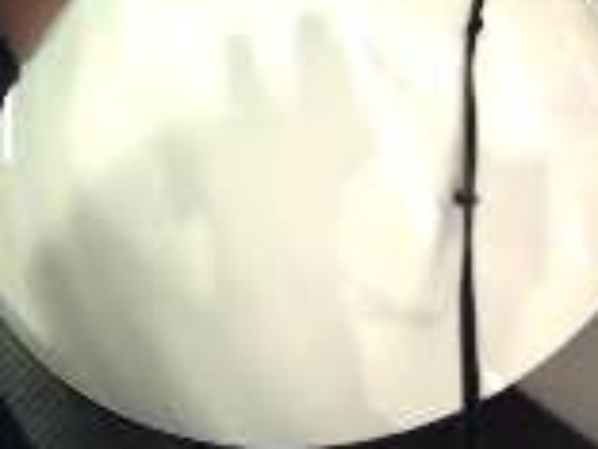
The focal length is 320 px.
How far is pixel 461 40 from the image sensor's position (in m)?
0.149

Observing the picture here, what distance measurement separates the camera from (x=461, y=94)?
0.498 feet

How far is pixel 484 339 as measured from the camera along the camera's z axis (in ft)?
0.551

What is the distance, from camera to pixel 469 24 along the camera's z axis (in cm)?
14.2
